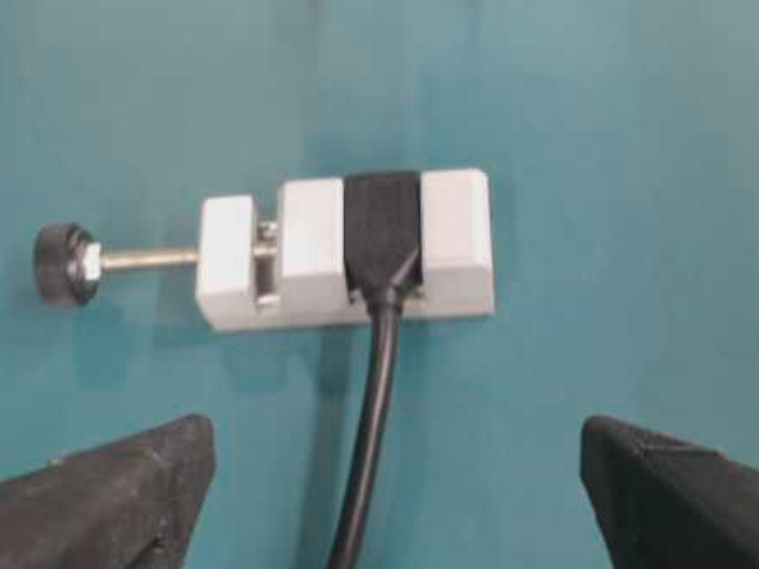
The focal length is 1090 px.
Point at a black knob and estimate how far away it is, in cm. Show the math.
Location: (62, 282)
Opposite edges: (66, 224), (66, 303)
Size in the image = 303 − 224 = 79 px
Real size ≈ 1.8 cm
Depth = focal length × real size ÷ size in the image = 1090 × 1.8 ÷ 79 = 24.8 cm
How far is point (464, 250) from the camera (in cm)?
23.5
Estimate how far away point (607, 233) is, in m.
0.26
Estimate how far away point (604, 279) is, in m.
0.26
